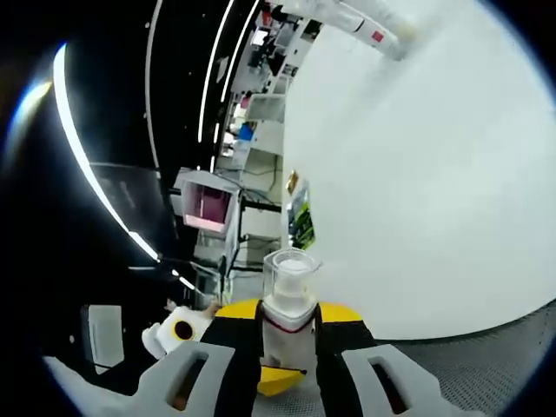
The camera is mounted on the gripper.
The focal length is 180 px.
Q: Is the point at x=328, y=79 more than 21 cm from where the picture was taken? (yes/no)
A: yes
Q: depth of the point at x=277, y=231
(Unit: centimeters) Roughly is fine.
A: approx. 204 cm
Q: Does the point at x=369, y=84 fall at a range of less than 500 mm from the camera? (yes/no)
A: yes
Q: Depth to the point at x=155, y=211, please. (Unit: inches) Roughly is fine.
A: approx. 25 in
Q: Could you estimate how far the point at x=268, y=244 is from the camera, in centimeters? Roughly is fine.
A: approx. 211 cm
